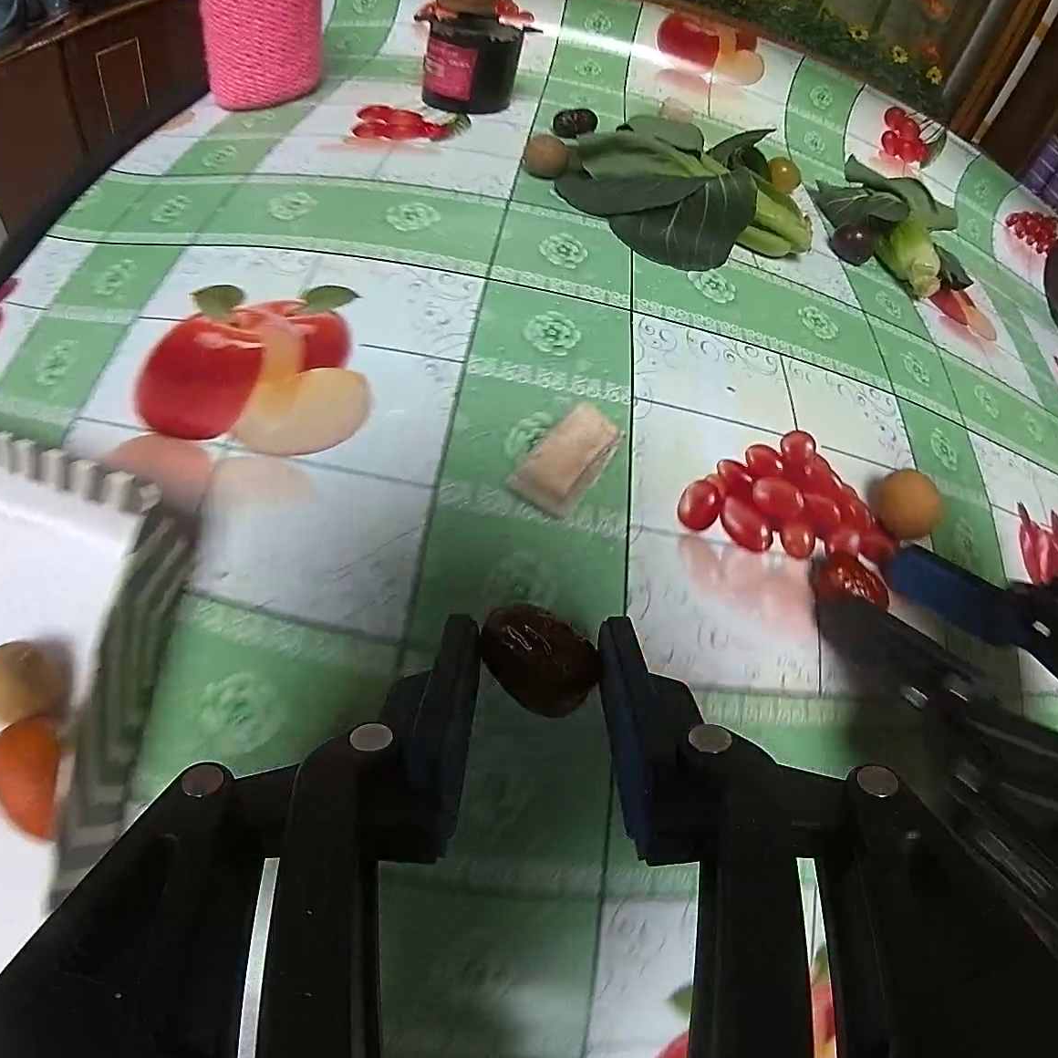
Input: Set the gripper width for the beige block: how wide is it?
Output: 1.9 cm
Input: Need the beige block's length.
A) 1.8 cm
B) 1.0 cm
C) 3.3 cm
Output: C)
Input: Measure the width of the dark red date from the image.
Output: 2.8 cm
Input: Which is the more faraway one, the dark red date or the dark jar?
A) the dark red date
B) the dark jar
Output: B)
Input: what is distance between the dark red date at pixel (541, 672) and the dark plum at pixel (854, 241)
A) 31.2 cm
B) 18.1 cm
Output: A)
